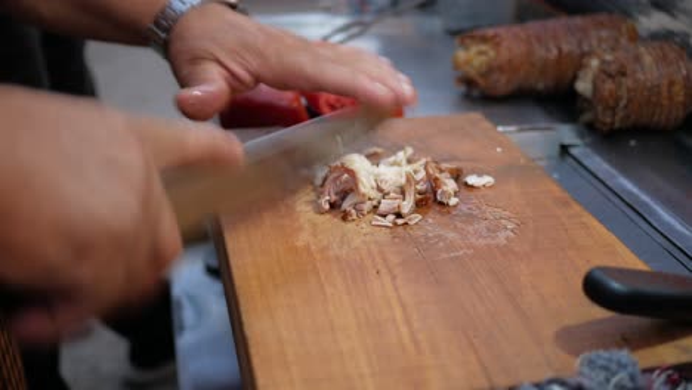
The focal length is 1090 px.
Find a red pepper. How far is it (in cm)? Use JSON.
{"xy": [265, 108], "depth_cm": 111.4}
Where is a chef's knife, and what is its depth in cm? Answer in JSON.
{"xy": [265, 170], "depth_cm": 90.9}
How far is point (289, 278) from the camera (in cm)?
86.6
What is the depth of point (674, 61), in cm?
112.2
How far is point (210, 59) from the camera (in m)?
0.99
